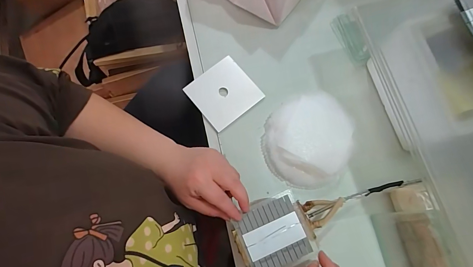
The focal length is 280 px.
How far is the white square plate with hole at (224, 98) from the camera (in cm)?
45.5
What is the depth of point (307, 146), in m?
0.40
